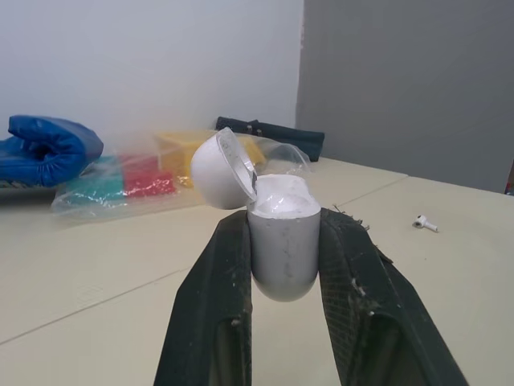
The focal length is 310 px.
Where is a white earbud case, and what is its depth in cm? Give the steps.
Pixel: (281, 245)
Endpoints: (217, 133), (313, 282)
Size in pixels = √((313 − 217)² + (282 − 133)²) = 177 px
Actual size ≈ 4.9 cm
Distance from the camera = focal length × actual size ÷ size in pixels = 310 × 4.9 ÷ 177 = 8.6 cm
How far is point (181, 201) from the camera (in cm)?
44.8
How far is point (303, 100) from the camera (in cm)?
98.0
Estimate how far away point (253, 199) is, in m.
0.09
